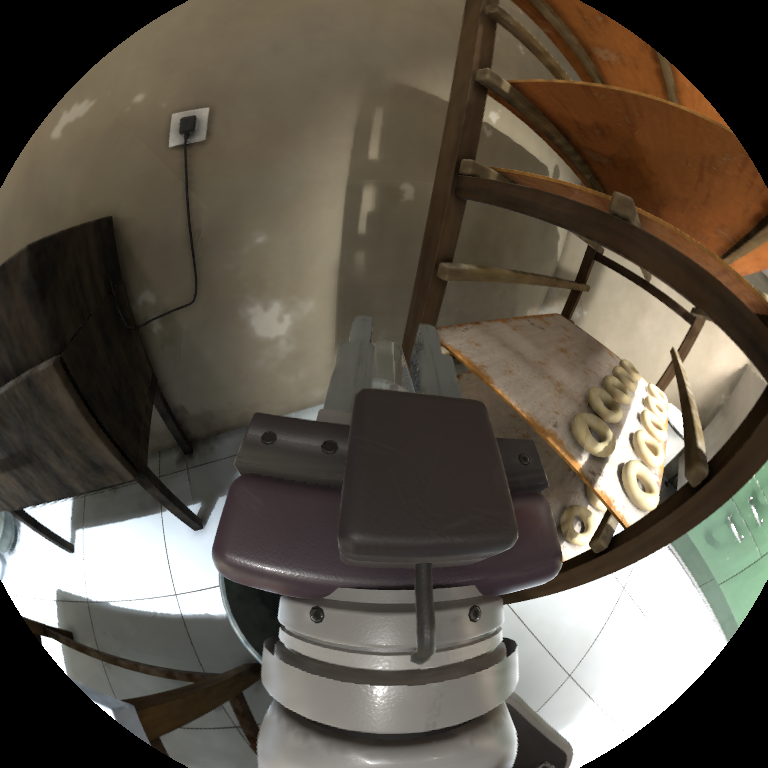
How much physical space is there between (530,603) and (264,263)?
1178 mm

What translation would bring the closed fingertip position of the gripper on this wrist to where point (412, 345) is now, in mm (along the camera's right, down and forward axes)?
(48, -44, 320)

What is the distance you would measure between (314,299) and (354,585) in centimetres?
73.4

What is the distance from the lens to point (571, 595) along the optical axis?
466mm

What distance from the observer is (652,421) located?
39.6 cm

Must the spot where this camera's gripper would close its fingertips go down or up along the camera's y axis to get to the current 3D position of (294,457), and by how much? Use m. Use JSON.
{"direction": "down", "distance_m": 0.047}

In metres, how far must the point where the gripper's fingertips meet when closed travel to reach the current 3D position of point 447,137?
0.357

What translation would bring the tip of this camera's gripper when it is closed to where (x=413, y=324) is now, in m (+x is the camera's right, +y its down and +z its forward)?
(0.048, -0.080, 0.301)

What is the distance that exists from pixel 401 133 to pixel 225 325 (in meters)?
0.708

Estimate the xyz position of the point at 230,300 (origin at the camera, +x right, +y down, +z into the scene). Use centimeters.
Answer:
(-39.1, -21.3, 55.8)

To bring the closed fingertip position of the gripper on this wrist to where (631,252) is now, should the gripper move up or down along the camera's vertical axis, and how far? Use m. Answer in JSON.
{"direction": "up", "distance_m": 0.096}

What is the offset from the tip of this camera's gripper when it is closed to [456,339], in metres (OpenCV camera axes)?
(0.145, -0.065, 0.365)

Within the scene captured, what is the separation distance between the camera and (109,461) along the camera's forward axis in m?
0.246

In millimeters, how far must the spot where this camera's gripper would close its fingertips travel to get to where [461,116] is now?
368

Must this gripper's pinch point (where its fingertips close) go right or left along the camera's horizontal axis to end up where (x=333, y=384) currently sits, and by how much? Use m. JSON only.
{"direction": "left", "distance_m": 0.025}

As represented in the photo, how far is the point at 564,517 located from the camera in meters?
0.380

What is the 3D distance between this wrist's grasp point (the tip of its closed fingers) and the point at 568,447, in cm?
35.3

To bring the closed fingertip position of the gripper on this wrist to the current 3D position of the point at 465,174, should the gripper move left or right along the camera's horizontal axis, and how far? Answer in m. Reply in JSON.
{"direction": "right", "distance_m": 0.108}

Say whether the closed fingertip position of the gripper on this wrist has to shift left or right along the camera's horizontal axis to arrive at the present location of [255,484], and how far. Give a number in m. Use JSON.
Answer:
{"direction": "left", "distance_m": 0.037}

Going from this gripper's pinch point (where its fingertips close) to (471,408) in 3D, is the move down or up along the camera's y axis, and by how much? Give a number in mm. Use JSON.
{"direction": "down", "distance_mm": 33}
